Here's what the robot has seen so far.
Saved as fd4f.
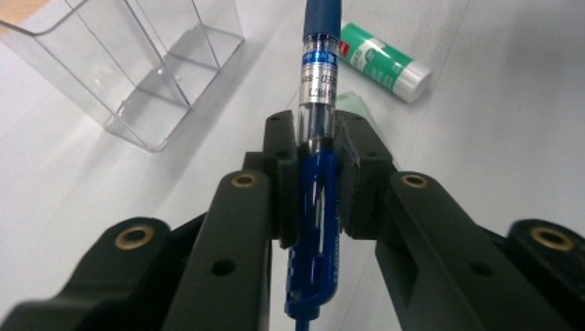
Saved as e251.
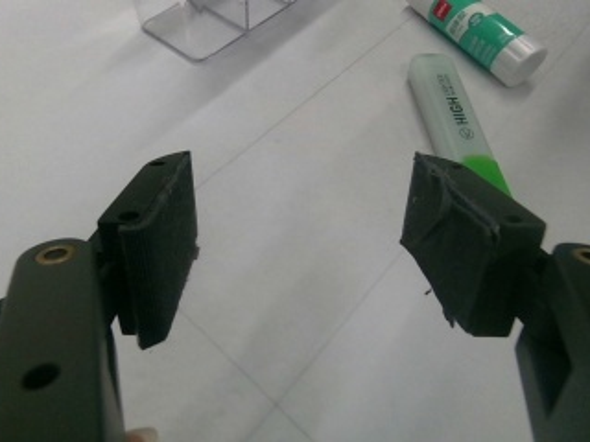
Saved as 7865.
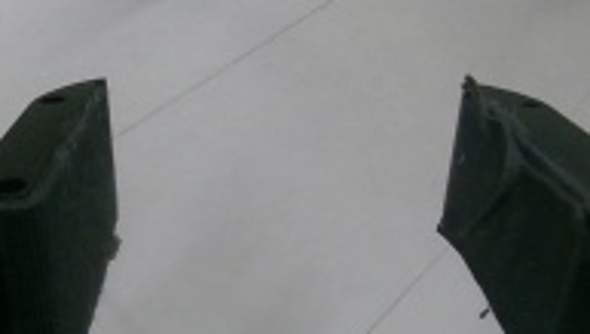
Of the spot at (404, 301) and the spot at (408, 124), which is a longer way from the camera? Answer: The spot at (408, 124)
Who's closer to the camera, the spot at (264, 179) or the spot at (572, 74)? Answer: The spot at (264, 179)
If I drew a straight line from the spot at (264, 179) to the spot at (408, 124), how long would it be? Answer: 5.5cm
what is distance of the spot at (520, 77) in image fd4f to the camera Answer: 21.6cm
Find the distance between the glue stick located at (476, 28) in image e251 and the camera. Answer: 23.8cm
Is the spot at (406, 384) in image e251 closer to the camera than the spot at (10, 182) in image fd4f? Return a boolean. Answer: True
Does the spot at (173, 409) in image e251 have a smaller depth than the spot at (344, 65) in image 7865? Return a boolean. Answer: True
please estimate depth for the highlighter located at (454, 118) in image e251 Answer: 20.5cm
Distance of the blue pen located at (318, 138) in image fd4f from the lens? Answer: 9.1cm
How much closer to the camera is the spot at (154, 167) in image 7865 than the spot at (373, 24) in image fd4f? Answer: 6.1cm
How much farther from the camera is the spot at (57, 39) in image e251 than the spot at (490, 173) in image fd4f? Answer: 5.9cm
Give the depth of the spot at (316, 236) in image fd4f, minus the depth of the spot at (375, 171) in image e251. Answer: -11.1cm
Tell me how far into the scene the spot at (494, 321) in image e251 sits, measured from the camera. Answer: 6.5cm
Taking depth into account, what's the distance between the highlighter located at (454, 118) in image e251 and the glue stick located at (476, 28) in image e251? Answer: 7.4cm
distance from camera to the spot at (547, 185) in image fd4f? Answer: 17.8cm
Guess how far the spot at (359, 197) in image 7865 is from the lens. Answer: 20.1cm
